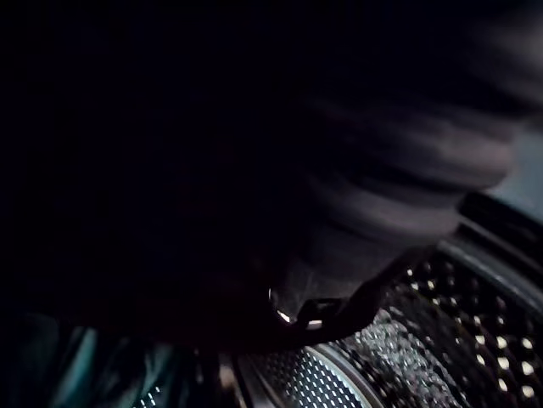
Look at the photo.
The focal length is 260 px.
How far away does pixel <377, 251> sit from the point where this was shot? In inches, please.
2.7 inches
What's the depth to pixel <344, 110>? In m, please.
0.062 metres
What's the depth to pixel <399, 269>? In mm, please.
75 millimetres
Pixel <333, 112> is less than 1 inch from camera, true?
no
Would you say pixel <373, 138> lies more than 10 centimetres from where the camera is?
no
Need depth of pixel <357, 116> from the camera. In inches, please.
2.4 inches
